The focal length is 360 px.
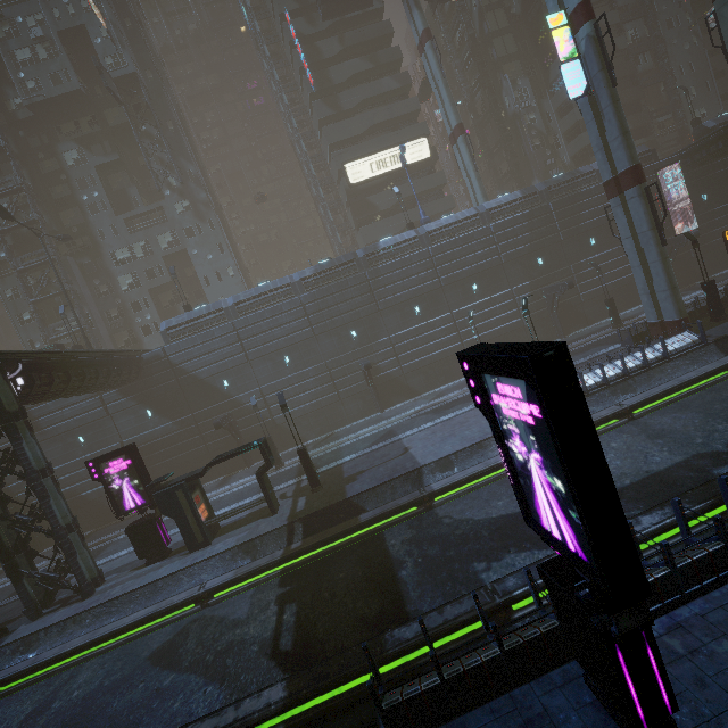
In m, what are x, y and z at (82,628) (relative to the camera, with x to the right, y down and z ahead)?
(-12.35, 11.60, 15.97)

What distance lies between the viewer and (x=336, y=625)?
11.3m

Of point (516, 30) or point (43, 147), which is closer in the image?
point (43, 147)

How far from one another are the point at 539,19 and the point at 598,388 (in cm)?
4885

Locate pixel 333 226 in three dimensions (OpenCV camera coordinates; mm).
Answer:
(-3848, -17498, 46469)

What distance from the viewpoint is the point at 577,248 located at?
3366 cm

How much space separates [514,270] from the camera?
3312 cm

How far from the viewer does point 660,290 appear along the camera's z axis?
2120 centimetres

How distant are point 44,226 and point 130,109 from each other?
16.6 m

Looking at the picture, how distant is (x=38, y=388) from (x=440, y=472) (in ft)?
69.1

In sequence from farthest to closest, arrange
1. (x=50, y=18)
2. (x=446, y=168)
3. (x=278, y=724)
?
(x=446, y=168)
(x=50, y=18)
(x=278, y=724)

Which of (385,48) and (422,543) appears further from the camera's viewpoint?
(385,48)

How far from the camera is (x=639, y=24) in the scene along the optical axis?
46.4m

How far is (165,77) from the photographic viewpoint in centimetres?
4781

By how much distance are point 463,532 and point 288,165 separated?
72184mm

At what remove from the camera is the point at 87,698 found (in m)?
12.3

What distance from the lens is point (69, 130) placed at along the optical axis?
4153 centimetres

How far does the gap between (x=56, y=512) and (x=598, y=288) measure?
42.5 m

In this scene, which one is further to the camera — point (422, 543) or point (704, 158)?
point (704, 158)

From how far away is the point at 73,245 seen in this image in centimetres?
4294

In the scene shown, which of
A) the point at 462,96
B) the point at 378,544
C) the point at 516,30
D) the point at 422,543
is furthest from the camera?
the point at 462,96

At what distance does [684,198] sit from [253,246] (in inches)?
2406

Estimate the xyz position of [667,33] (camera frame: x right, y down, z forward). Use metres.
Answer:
(39.01, -42.53, 46.84)
